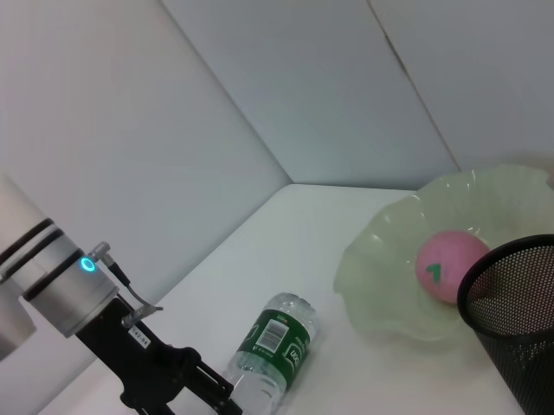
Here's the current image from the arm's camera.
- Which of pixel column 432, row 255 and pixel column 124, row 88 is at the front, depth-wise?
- Pixel column 432, row 255
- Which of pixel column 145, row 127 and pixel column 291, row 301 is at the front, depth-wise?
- Pixel column 291, row 301
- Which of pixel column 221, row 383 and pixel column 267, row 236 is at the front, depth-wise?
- Pixel column 221, row 383
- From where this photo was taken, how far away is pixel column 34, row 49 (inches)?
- 31.3 inches
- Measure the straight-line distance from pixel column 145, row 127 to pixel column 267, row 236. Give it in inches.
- 10.6 inches
